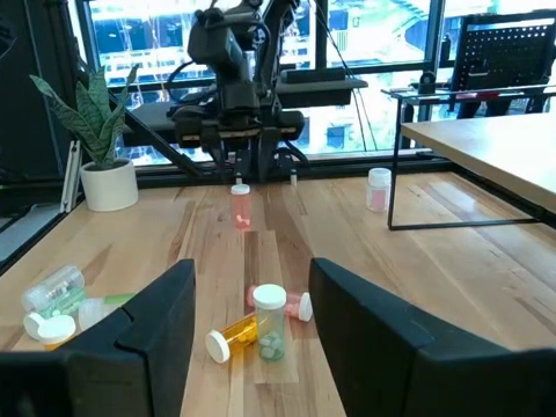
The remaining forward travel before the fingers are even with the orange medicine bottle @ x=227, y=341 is 6.5 inches.
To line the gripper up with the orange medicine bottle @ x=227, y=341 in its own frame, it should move 0.3 inches left and 6.4 inches down.
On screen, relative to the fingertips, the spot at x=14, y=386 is lower.
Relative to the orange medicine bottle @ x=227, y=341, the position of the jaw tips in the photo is higher.
